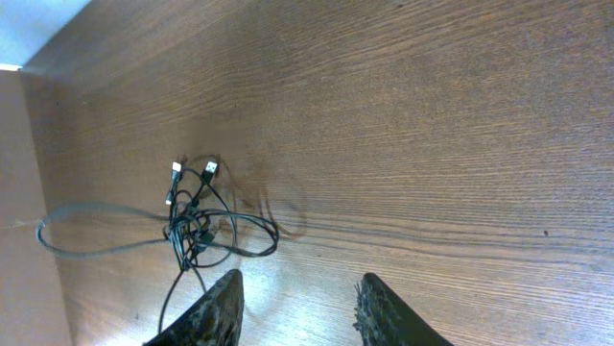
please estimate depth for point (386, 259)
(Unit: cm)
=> The camera is 29.4 cm from point (386, 259).
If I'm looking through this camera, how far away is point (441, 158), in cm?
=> It's about 25.3 cm away.
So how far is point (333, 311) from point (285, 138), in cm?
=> I'd say 19.5 cm.
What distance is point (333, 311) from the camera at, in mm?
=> Point (333, 311) sits about 337 mm away.
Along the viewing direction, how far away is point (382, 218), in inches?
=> 11.4 in, roughly.
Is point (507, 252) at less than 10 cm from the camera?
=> nope
